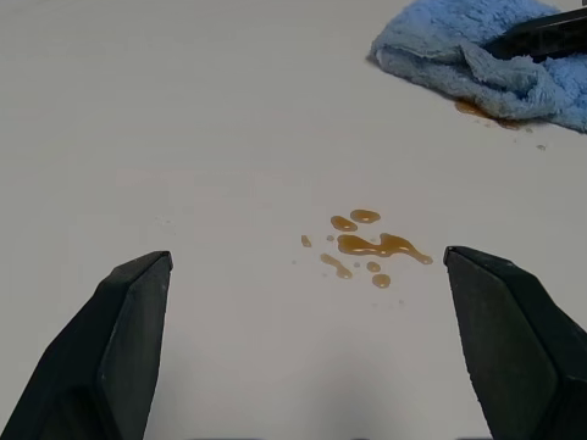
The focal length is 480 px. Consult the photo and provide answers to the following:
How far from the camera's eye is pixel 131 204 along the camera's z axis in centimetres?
25.1

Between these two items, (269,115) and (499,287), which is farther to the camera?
(269,115)

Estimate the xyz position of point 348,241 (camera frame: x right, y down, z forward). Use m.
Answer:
(0.027, 0.011, 0.244)

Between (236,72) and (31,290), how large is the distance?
0.22 m

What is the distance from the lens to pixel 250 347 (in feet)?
0.64

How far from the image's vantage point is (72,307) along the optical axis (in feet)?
0.66

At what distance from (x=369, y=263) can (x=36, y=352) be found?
0.15 metres

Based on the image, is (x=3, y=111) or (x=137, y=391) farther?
(x=3, y=111)

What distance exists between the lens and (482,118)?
33.8 centimetres

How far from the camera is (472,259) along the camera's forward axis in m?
0.11

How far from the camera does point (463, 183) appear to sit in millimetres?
286

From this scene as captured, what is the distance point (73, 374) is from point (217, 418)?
4.46 inches

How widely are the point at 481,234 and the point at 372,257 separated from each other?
0.06 metres

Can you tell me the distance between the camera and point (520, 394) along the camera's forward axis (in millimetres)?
89

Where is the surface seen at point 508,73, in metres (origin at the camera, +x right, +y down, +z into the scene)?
(0.143, -0.097, 0.332)

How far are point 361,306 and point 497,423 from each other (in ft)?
0.40

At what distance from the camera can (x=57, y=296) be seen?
205 mm

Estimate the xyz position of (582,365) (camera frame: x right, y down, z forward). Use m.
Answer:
(0.049, 0.025, 0.082)

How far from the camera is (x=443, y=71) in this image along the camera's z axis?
35.0cm

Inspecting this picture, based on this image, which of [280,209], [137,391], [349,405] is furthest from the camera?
[280,209]

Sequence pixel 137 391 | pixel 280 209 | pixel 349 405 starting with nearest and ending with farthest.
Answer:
pixel 137 391, pixel 349 405, pixel 280 209

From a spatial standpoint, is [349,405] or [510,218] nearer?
[349,405]

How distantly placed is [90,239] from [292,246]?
0.323 ft
